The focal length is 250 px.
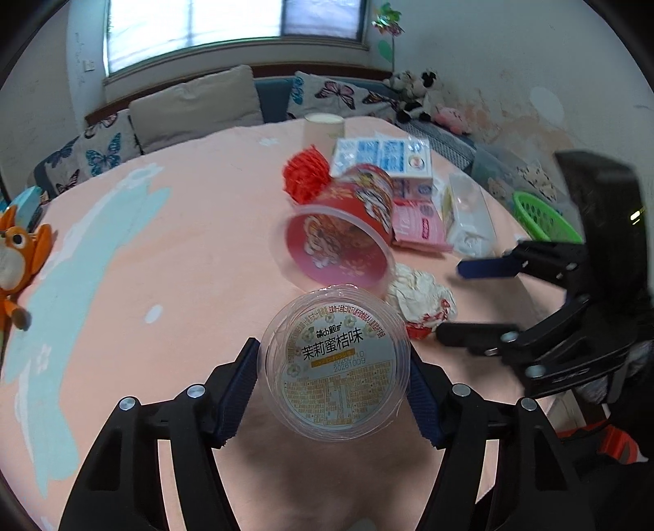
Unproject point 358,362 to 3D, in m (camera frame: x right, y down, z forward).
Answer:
(0.013, 0.034, 0.097)

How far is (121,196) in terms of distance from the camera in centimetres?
29.6

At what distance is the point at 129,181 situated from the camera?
1.062ft

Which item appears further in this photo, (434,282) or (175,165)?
(175,165)

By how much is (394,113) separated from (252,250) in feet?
4.401

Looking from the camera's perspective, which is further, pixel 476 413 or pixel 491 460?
pixel 491 460

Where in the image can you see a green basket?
(543, 216)

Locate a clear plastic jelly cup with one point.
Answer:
(335, 363)

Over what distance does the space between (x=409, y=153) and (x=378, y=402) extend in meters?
0.235

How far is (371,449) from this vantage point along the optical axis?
13.0 cm

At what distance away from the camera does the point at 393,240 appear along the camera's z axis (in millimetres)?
230

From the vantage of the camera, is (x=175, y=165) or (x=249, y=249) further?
(x=175, y=165)

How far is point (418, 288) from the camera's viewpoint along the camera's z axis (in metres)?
0.155

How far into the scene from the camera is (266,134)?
0.447 meters

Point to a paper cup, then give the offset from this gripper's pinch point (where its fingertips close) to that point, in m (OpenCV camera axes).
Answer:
[322,130], offset (-0.005, -0.219, 0.147)

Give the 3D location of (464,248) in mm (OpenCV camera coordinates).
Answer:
(151, -32, 245)

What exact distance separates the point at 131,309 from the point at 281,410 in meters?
0.185

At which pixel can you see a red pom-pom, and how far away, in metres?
(304,175), 0.238 metres

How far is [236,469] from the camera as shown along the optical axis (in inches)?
4.50

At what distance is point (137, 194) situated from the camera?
0.298 m

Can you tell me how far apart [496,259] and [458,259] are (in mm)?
78
